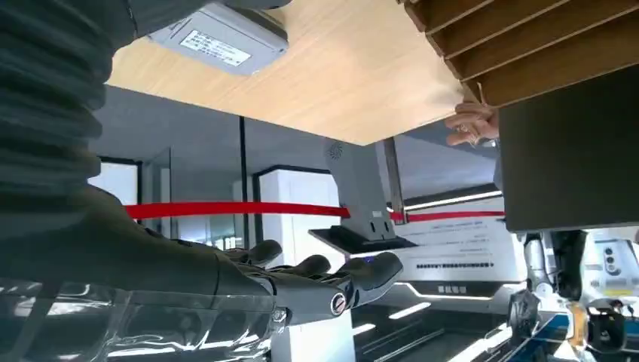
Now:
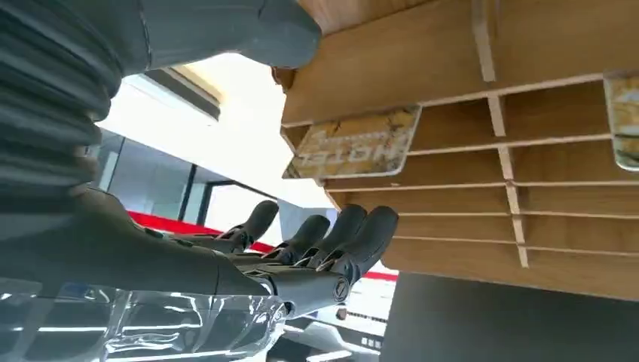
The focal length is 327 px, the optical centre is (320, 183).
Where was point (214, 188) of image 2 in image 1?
[260, 178]
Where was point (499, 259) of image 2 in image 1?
[617, 43]
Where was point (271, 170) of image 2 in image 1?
[333, 103]
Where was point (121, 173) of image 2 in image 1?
[177, 185]
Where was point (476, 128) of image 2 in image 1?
out of view
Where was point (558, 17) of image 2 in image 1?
out of view
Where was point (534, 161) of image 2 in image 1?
out of view
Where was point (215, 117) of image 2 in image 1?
[286, 39]
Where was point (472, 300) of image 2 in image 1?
[587, 117]
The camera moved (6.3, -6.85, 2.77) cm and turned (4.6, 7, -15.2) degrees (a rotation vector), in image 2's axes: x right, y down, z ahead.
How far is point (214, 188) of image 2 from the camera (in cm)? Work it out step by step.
In image 1: (260, 178)
Lens distortion: small
Without the rotation = (260, 178) rotated by (-4.6, -7, 15.2) degrees = (218, 183)
Parallax in y = 183 − 188 = -5 px, too small to triangulate
Estimated depth ≈ 391.8 cm
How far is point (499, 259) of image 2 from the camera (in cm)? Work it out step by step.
In image 1: (617, 43)
Lens distortion: small
Without the rotation = (617, 43) rotated by (-4.6, -7, 15.2) degrees = (566, 152)
Parallax in y = 152 − 259 = -107 px
Pixels from centre = 152 − 183 = -31 px
Depth = (focal length × move down − pixels from centre × move ahead) ÷ parallax = (327 × (-6.85) − (-31) × 2.77) ÷ (-107) = (-2239.95 − (-85.87)) ÷ (-107) = -2154.08 ÷ (-107) = 20.1 cm
